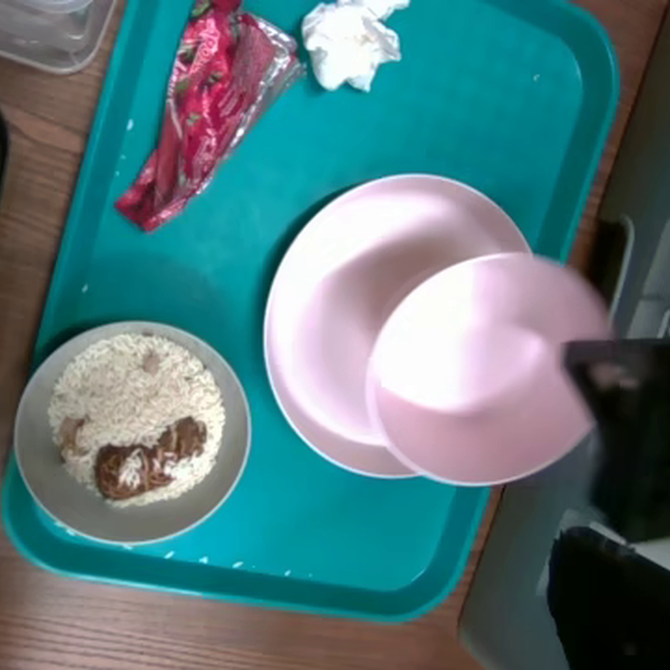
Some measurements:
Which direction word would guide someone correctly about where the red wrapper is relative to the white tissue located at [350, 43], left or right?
left
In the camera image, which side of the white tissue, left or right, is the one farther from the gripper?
right
